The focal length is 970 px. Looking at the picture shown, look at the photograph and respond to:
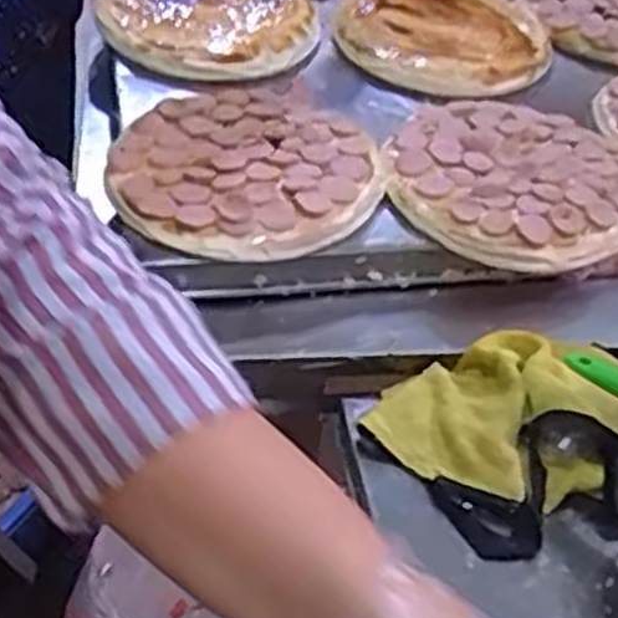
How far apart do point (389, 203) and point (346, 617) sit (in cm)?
44.8

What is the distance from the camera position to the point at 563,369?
613 millimetres

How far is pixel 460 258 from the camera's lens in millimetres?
690

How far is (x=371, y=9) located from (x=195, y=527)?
2.295ft

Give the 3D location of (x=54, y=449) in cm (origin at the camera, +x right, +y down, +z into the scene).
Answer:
(-9.0, 5.0, 34.0)

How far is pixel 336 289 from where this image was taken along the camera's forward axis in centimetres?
68.8

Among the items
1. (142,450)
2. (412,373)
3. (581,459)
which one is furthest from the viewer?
(412,373)

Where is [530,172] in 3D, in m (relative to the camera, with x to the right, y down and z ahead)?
(0.162, -0.100, 0.713)

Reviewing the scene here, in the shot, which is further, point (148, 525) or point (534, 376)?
point (534, 376)

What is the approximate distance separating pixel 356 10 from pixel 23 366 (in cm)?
66.0

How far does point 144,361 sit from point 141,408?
0.017m

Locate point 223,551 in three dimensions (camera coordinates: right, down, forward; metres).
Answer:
(-0.028, 0.080, 0.315)

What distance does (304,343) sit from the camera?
2.166 feet

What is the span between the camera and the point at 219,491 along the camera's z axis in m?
0.317

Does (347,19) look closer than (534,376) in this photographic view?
No

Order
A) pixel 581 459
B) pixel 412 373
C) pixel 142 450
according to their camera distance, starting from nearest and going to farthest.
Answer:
pixel 142 450 < pixel 581 459 < pixel 412 373

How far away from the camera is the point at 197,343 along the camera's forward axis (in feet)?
1.146

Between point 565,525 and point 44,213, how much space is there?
0.400 m

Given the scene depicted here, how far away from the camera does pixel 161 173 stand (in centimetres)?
68.6

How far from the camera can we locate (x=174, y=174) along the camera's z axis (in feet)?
2.261

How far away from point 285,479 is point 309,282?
0.371 metres

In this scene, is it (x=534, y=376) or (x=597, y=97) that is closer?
(x=534, y=376)

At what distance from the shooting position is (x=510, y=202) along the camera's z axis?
2.254 ft
